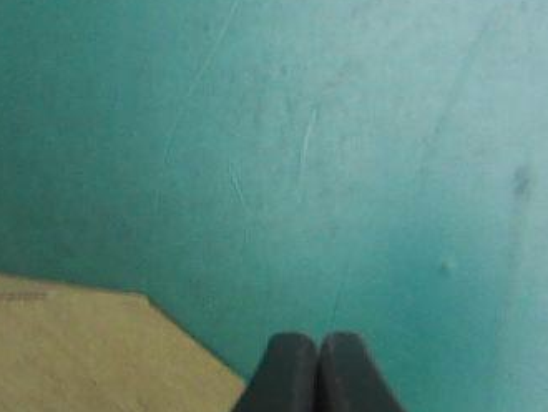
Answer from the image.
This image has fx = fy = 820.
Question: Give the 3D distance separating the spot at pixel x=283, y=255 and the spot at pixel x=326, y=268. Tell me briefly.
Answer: Estimated: 0.015 meters.

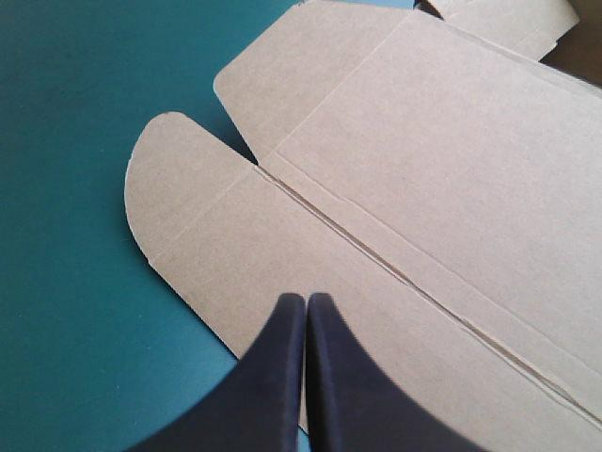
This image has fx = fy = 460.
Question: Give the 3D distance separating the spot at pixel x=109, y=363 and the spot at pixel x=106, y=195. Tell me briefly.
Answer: Estimated: 0.136 meters.

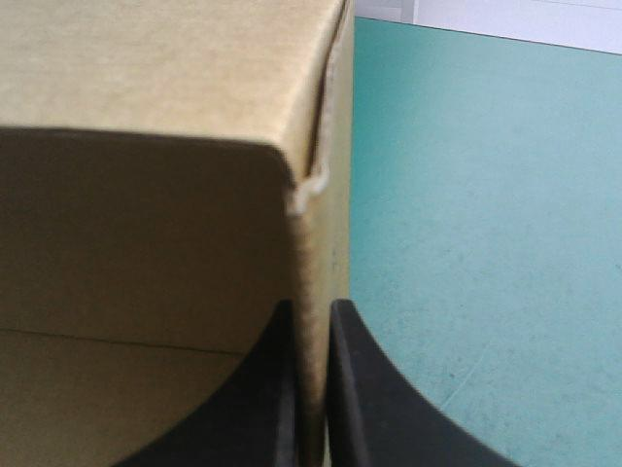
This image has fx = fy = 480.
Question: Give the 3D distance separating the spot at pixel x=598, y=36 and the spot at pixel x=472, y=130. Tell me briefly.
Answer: Estimated: 0.148 meters.

